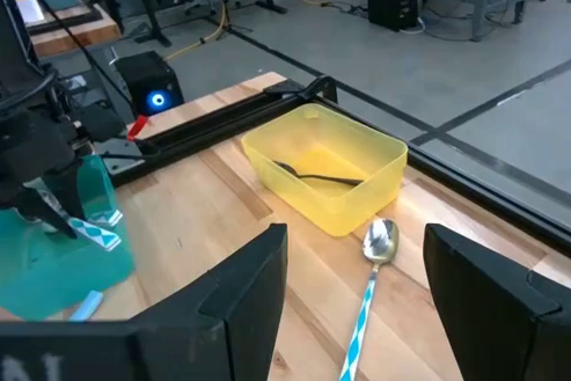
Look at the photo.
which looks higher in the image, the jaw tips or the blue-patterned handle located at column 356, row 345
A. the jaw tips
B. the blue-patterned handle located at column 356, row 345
A.

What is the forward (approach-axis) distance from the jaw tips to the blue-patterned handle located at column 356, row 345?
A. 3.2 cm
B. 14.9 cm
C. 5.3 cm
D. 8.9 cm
B.

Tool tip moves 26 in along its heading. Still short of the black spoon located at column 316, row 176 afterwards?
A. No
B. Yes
A.

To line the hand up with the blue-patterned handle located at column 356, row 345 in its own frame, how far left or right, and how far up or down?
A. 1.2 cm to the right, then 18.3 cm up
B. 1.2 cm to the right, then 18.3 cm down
B.

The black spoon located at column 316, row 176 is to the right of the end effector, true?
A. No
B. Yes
A.

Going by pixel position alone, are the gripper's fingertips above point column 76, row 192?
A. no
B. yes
A.

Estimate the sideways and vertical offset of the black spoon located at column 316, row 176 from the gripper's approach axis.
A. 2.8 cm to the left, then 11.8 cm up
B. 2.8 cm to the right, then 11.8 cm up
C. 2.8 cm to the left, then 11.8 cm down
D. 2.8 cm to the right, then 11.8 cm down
C.

